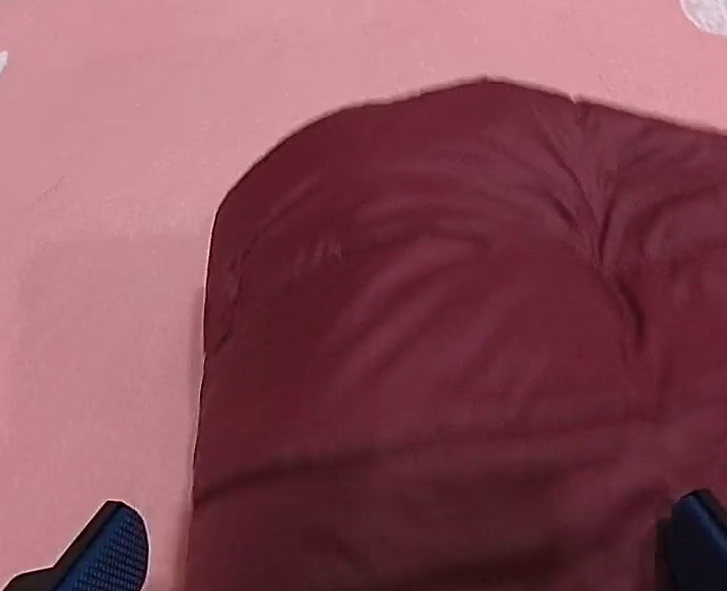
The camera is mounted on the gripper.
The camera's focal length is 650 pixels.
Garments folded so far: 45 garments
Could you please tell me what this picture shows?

A wrinkled, dark red item of fabric lies on a pink surface with some whitish spots, with the dark tips of a gripper at the lower corners.

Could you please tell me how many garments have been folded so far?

So far, 45 garments have been folded.

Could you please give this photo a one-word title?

Fabric

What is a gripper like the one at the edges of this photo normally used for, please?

It is normally used for grasping and moving objects.

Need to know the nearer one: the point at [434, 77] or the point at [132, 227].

the point at [132, 227]

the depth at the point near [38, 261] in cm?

27.3 centimeters

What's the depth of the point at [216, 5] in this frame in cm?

39.0 centimeters

